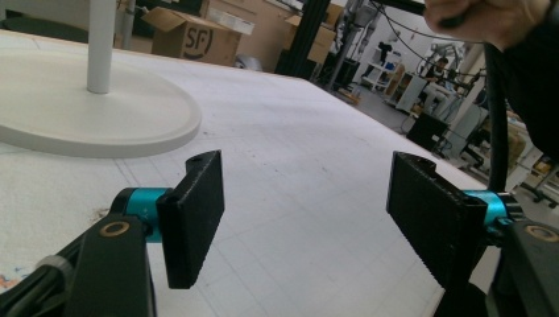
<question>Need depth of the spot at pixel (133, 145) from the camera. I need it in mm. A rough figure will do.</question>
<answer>232 millimeters</answer>
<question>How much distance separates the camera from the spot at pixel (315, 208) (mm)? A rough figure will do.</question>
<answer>277 millimeters</answer>
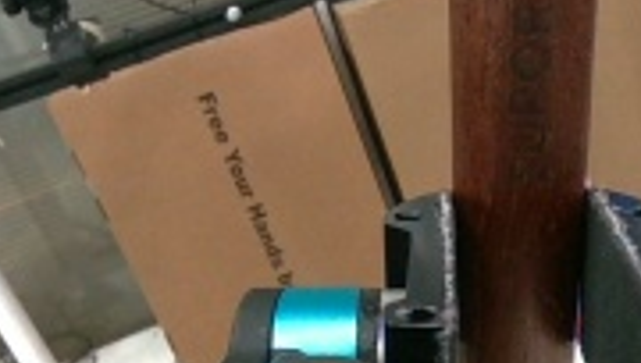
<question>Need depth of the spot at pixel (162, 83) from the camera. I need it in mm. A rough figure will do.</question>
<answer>1861 millimeters</answer>
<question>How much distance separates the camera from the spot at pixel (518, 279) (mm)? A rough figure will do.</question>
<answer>108 millimeters</answer>
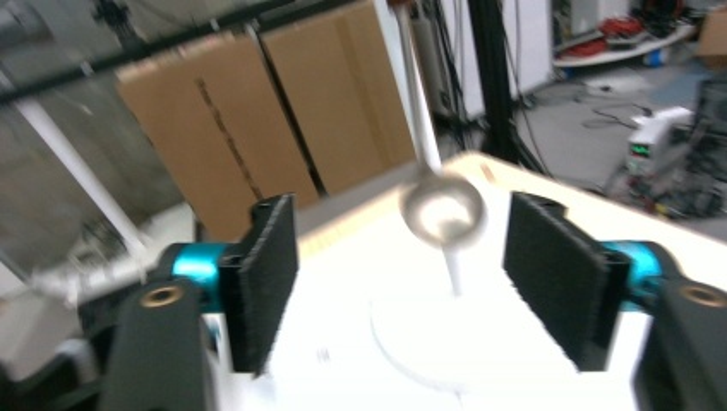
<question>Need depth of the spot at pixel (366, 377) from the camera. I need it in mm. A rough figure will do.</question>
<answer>369 millimeters</answer>
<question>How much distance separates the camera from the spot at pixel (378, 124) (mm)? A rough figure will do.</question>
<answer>2099 millimeters</answer>
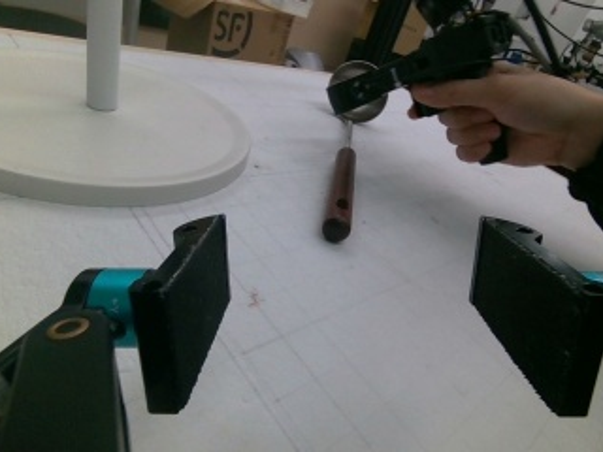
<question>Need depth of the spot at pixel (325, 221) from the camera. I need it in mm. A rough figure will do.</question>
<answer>259 millimeters</answer>
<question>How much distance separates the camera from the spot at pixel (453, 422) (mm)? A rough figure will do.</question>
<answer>173 millimeters</answer>
